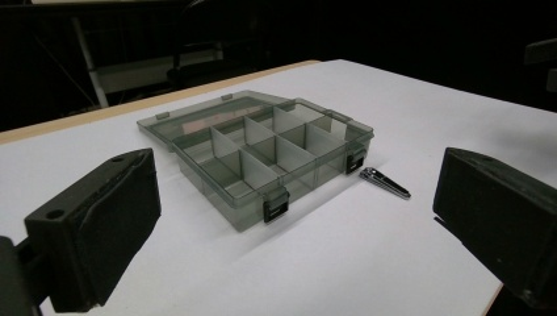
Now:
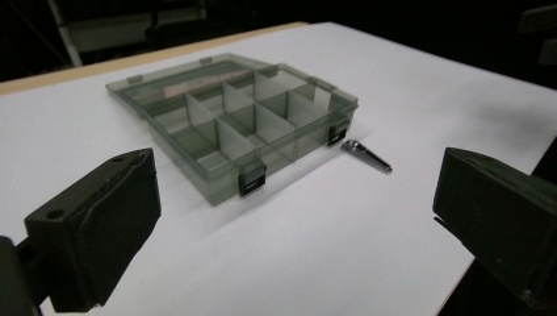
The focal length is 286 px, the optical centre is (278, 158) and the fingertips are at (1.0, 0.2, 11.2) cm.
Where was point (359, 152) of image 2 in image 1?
[377, 180]
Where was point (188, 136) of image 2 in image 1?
[214, 166]
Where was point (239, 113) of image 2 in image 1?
[261, 145]
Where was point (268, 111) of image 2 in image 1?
[288, 142]
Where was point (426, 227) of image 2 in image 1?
[448, 251]
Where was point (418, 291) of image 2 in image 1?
out of view
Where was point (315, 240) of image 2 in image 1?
[339, 265]
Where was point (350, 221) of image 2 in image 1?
[371, 247]
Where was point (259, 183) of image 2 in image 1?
[282, 210]
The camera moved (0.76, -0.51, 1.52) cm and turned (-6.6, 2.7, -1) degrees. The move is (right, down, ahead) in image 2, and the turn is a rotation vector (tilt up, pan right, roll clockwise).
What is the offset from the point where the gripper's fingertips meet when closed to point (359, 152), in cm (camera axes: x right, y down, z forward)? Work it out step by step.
Same point in image 1: (377, 180)
Lens distortion: small
Corrected for the turn = (377, 180) rotated by (6.6, -2.7, 1) degrees = (362, 148)
Disparity in y = 148 - 152 = -4 px, too small to triangulate
Depth ~ 30.2 cm
Right of the camera = (x - centre x) * depth / focal length = (359 - 278) * 30.2 / 286 = 8.6 cm
Down from the camera = (y - centre y) * depth / focal length = (152 - 158) * 30.2 / 286 = -0.6 cm
From the fingertips = (right, down, depth) - fingertips = (8.6, -0.6, 30.2) - (1.0, 0.2, 11.2) = (7.6, -0.8, 19.0) cm
Would the fingertips close on that exact spot? no
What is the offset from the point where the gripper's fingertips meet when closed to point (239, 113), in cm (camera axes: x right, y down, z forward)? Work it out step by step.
Same point in image 1: (261, 145)
Lens distortion: small
Corrected for the turn = (261, 145) rotated by (6.6, -2.7, 1) degrees = (248, 111)
Disparity in x = 248 - 239 = 9 px, too small to triangulate
Depth ~ 29.5 cm
Right of the camera = (x - centre x) * depth / focal length = (239 - 278) * 29.5 / 286 = -4.0 cm
Down from the camera = (y - centre y) * depth / focal length = (113 - 158) * 29.5 / 286 = -4.6 cm
From the fingertips = (right, down, depth) - fingertips = (-4.0, -4.6, 29.5) - (1.0, 0.2, 11.2) = (-5.0, -4.8, 18.3) cm
Would the fingertips close on that exact spot? no
